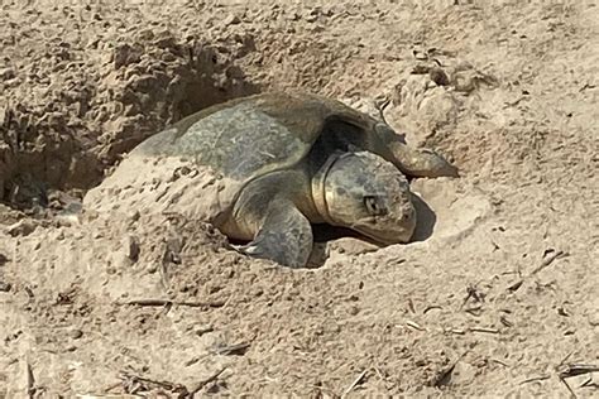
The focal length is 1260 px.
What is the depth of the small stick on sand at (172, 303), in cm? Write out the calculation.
Endpoints: (120, 302), (224, 304)
Actual span ≈ 29.3 cm
Apparent span = √((224 - 120)² + (304 - 302)²) = 104 px
Depth = focal length × actual span / apparent span = 1260 × 29.3 / 104 = 355.0 cm
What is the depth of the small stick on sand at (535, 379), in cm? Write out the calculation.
Endpoints: (520, 382), (551, 376)
Actual span ≈ 8.0 cm
Apparent span = √((551 - 520)² + (382 - 376)²) = 32 px
Depth = focal length × actual span / apparent span = 1260 × 8.0 / 32 = 315.0 cm
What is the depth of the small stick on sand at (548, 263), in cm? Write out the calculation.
Endpoints: (529, 273), (564, 251)
Actual span ≈ 12.4 cm
Apparent span = √((564 - 529)² + (273 - 251)²) = 41 px
Depth = focal length × actual span / apparent span = 1260 × 12.4 / 41 = 381.1 cm
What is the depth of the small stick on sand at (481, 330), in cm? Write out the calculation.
Endpoints: (468, 329), (499, 331)
Actual span ≈ 8.5 cm
Apparent span = √((499 - 468)² + (331 - 329)²) = 31 px
Depth = focal length × actual span / apparent span = 1260 × 8.5 / 31 = 345.5 cm
